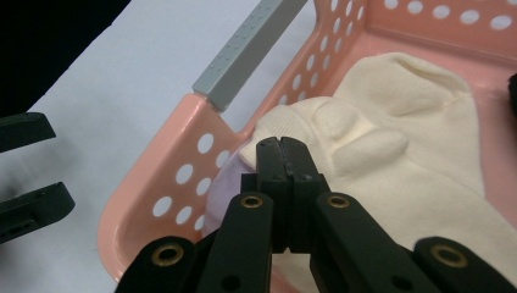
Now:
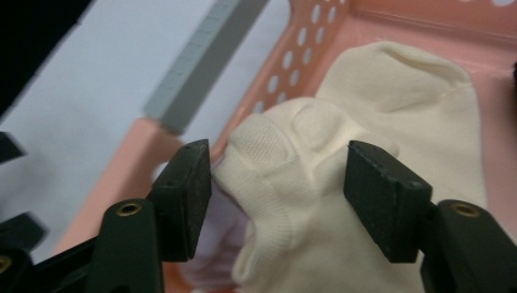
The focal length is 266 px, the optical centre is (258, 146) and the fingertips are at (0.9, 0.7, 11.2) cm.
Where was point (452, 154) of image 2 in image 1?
[454, 153]
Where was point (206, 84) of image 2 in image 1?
[246, 71]
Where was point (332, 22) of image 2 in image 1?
[349, 35]
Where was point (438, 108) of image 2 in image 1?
[441, 114]
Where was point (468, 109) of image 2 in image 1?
[468, 116]
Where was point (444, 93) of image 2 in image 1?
[447, 101]
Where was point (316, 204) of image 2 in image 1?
[334, 182]
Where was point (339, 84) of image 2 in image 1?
[355, 88]
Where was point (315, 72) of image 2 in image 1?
[331, 78]
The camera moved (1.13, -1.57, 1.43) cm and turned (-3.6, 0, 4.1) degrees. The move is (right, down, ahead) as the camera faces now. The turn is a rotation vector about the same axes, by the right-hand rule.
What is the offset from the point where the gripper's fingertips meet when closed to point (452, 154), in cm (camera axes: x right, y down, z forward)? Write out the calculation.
Same point in image 1: (454, 153)
Lens distortion: small
Without the rotation = (454, 153) rotated by (3.6, 0, -4.1) degrees = (454, 122)
Disparity in y = 122 − 154 = -32 px
Pixels from centre = 122 − 146 = -24 px
Depth = (focal length × move down − pixels from centre × move ahead) / disparity = (266 × (-1.57) − (-24) × 1.43) / (-32) = (-417.62 − (-34.32)) / (-32) = -383.3 / (-32) = 12.0 cm
Right of the camera ≈ 8.9 cm
Down from the camera ≈ 0.4 cm
From the fingertips = (right, down, depth) − fingertips = (8.9, 0.4, 12.0) − (0.9, 0.7, 11.2) = (8.0, -0.3, 0.8) cm
If I closed now, would that point be between the fingertips? no
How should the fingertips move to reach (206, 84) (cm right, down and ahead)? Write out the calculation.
Same point in image 1: (246, 71)
Lens distortion: small
Without the rotation = (246, 71) rotated by (3.6, 0, -4.1) degrees = (240, 54)
Disparity in x = 240 − 206 = 34 px
Pixels from centre = 240 − 258 = -18 px
Depth = (focal length × move right − pixels from centre × move ahead) / disparity = (266 × 1.13 − (-18) × 1.43) / 34 = (300.58 − (-25.74)) / 34 = 326.32 / 34 = 9.6 cm
Right of the camera = (x − centre x) × depth / focal length = (206 − 258) × 9.6 / 266 = -1.9 cm
Down from the camera = (y − centre y) × depth / focal length = (84 − 146) × 9.6 / 266 = -2.2 cm
From the fingertips = (right, down, depth) − fingertips = (-1.9, -2.2, 9.6) − (0.9, 0.7, 11.2) = (-2.8, -2.9, -1.6) cm
If I closed now, would that point be between the fingertips? no
